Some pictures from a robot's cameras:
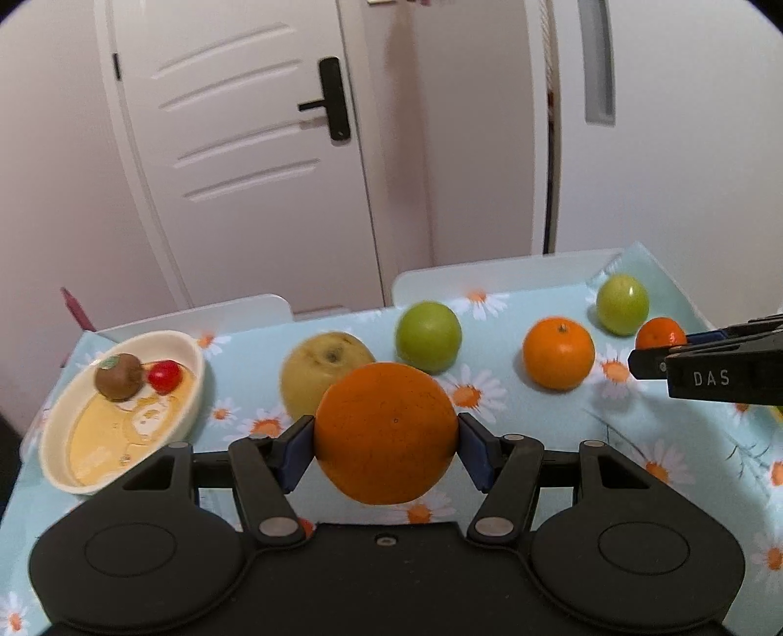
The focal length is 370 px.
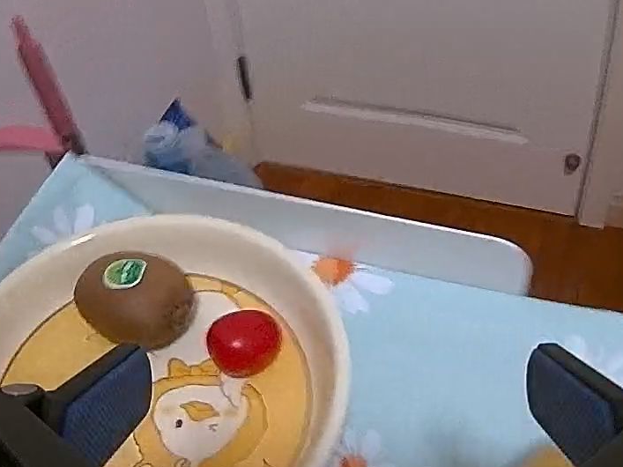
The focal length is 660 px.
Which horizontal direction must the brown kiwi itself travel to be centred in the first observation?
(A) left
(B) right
(B) right
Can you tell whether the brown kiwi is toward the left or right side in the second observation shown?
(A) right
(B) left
(B) left
